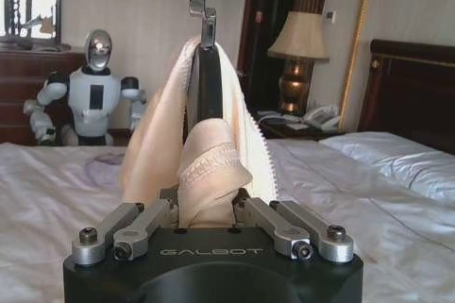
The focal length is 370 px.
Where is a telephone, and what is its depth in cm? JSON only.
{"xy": [324, 117], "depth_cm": 244.6}
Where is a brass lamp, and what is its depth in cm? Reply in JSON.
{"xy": [298, 44], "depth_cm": 252.8}
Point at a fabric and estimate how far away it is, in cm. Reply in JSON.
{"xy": [444, 176], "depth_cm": 155.6}
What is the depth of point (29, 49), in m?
2.908
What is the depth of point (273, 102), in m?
3.877
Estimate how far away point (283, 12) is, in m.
3.675
